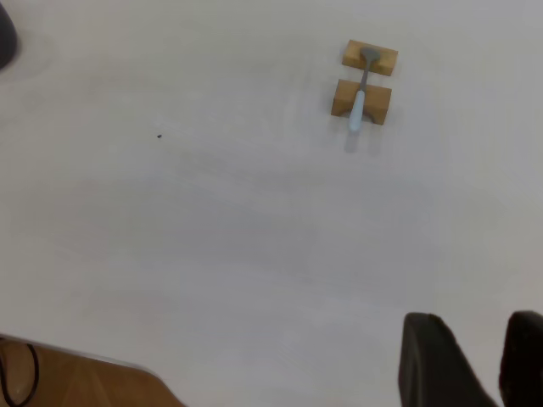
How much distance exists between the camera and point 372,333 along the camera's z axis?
0.468 m

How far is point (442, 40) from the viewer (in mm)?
637

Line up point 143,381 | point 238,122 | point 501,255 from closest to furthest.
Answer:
point 143,381, point 501,255, point 238,122

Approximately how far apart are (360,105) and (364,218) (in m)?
0.121

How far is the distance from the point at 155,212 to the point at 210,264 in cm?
7.9

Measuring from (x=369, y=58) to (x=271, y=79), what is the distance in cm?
11.6

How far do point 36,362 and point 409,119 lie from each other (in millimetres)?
447

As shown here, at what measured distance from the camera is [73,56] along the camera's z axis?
60.7cm

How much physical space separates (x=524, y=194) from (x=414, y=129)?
0.132m

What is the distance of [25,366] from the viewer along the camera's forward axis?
450 millimetres

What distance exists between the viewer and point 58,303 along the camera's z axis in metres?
0.471

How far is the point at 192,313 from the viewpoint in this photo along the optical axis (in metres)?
0.471

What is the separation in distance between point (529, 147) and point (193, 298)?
395 millimetres

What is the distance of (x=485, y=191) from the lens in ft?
1.773

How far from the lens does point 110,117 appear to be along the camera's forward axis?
569 mm

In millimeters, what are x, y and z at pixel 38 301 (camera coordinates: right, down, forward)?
(-208, 85, 472)

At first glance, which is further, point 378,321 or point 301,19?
point 301,19

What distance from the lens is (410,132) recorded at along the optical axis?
1.877 ft

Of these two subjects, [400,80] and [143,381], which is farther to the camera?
[400,80]

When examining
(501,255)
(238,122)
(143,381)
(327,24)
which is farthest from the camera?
(327,24)

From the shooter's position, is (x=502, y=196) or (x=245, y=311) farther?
(x=502, y=196)

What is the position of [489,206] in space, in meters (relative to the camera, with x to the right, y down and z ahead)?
(0.227, -0.002, 0.532)

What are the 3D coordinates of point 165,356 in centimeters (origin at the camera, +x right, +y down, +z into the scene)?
(-8.9, 13.0, 45.3)
